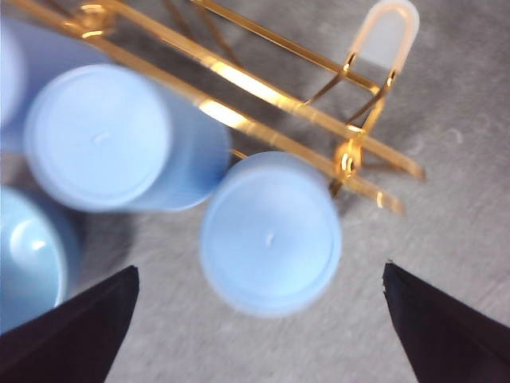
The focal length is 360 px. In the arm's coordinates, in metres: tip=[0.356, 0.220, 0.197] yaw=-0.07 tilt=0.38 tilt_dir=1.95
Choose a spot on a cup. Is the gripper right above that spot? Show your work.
Cup: pixel (272, 241)
Going straight down, the gripper lands at: (271, 264)
Offset right in the image ≈ -0.001 m
Offset up in the image ≈ 0.009 m
Image right, in the arm's axes = (cos(yaw), sin(yaw)) = (cos(-0.07), sin(-0.07)) = (0.998, -0.070)
Image up, in the arm's axes = (-sin(yaw), cos(yaw)) = (0.070, 0.998)
Move = offset right · image right + offset up · image up = -0.001 · (0.998, -0.070) + 0.009 · (0.070, 0.998) = (0.000, 0.009) m
Goal = tip + move = (0.356, 0.220) + (0.000, 0.009) = (0.356, 0.229) m
Length of the move = √(0.000² + 0.009²) = 0.009 m
Lined up (within 0.02 m)? 0.009 < 0.02, so yes
